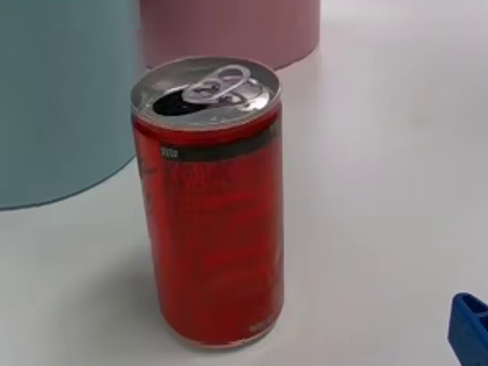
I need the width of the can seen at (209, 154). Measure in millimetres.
48 mm
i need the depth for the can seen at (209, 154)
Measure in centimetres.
20.2 cm
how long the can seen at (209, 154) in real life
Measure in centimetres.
11.1 cm
